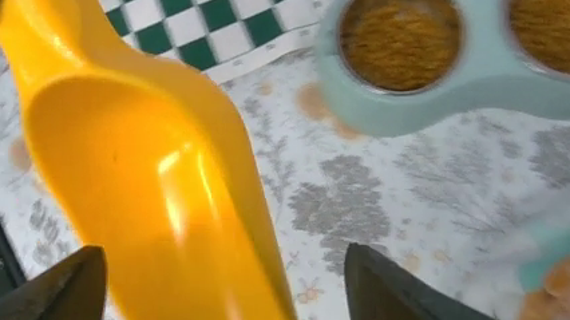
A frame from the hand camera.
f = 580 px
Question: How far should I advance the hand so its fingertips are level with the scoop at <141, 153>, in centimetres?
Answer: 2.9

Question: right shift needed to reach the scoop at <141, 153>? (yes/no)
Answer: No

